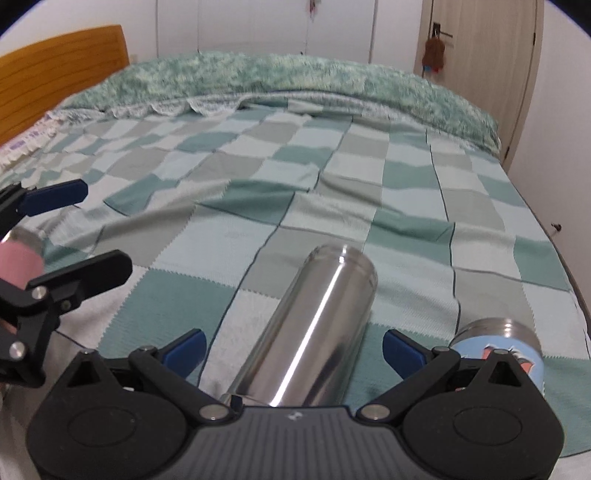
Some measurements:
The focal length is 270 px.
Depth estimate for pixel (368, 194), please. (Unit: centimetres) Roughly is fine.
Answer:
about 38 centimetres
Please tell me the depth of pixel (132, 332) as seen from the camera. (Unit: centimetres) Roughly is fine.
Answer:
about 20 centimetres
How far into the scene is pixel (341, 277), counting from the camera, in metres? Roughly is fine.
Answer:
about 0.19 metres
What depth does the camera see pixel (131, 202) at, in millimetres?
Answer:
about 328 millimetres
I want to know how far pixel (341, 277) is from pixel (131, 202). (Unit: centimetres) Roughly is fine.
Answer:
about 31 centimetres
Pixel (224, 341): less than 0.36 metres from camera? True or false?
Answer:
true
